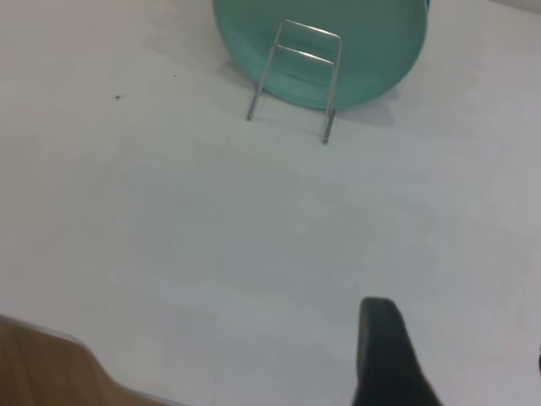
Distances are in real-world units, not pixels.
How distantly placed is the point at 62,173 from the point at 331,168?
25.8 centimetres

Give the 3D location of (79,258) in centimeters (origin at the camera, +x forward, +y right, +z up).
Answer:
(44.0, -15.8, -4.3)

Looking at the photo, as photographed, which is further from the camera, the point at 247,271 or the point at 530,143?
the point at 530,143

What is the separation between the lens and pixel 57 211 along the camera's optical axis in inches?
18.09

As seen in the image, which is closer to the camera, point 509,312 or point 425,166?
point 509,312

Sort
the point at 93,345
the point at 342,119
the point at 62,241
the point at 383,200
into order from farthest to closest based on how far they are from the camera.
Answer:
the point at 342,119, the point at 383,200, the point at 62,241, the point at 93,345

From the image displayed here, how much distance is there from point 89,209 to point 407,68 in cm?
32.6

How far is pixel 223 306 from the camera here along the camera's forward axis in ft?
1.423

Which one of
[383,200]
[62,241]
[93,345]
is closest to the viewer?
[93,345]

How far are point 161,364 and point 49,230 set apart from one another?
15.4cm

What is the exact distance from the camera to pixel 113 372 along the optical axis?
0.398m

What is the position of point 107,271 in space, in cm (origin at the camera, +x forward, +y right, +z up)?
(43.7, -13.4, -5.4)

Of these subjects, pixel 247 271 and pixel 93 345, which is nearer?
pixel 93 345

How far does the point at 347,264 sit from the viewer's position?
468mm

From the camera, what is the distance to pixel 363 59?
521 millimetres

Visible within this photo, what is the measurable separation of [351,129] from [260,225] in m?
0.155

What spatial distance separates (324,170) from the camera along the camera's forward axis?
51.8 centimetres

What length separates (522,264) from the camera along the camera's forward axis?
0.491 metres

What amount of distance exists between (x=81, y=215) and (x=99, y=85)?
6.04 inches

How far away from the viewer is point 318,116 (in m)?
0.552

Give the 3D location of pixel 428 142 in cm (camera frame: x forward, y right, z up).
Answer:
(55.3, 17.4, 6.9)

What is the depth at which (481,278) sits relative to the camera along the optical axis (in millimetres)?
478

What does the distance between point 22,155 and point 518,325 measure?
476 mm
